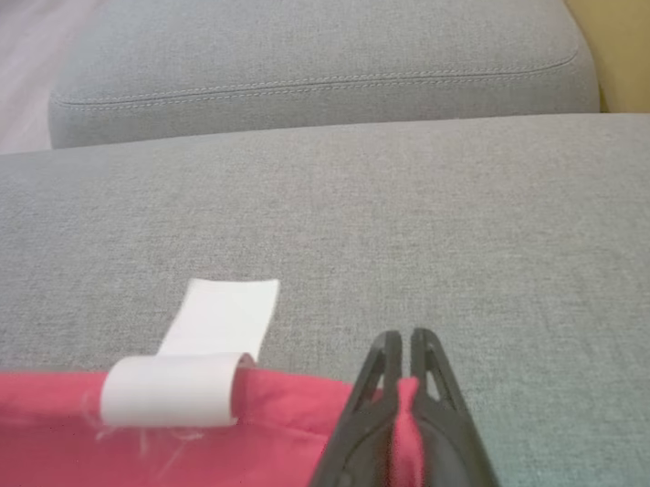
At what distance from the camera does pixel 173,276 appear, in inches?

8.5 in

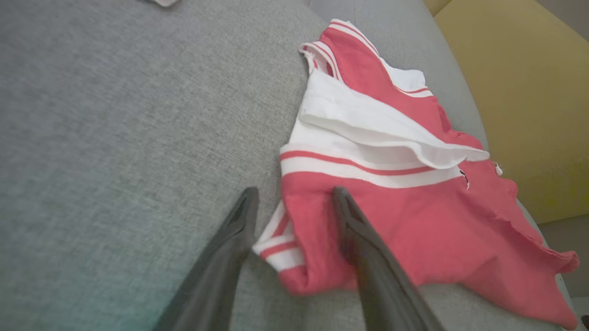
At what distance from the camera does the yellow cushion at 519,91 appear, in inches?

25.9 in

